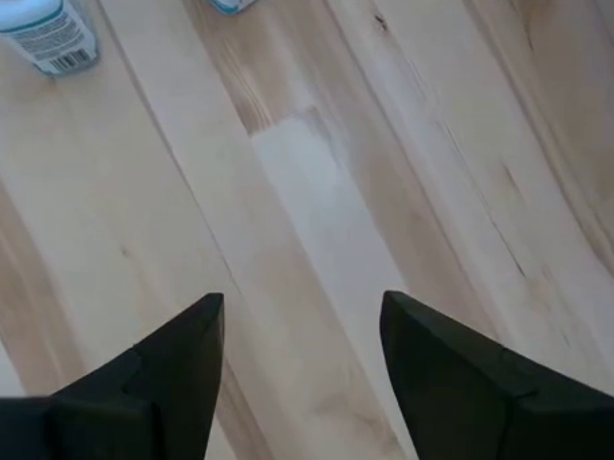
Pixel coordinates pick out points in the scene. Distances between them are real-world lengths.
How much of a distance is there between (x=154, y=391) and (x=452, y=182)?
24.0 centimetres

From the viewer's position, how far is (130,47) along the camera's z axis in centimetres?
24.8

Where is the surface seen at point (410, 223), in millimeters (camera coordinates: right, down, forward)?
(59, -4, 263)

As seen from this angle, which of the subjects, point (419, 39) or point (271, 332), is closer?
point (271, 332)

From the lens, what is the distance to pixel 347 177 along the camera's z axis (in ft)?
0.853

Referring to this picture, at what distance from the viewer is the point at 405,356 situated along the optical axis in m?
0.092

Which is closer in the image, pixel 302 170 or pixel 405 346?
pixel 405 346

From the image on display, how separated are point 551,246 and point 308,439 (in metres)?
0.181

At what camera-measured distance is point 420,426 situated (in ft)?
0.284

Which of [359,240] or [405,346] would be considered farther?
[359,240]

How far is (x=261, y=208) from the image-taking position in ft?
0.826

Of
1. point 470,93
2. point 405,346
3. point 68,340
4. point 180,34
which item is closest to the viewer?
point 405,346

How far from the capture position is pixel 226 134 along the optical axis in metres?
0.252

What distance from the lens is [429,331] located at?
84 mm

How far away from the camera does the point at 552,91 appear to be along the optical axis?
0.281m

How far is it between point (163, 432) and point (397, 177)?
224mm

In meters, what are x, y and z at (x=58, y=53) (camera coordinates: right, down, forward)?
(-0.129, -0.092, 0.218)

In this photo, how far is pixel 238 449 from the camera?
9.43 inches

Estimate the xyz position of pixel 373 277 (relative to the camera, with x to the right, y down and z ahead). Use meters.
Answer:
(0.037, 0.027, 0.257)

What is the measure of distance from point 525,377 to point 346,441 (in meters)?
0.205

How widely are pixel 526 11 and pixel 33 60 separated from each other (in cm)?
28.7

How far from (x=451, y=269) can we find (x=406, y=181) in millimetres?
57

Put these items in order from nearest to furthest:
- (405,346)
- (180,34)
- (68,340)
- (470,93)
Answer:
1. (405,346)
2. (68,340)
3. (180,34)
4. (470,93)
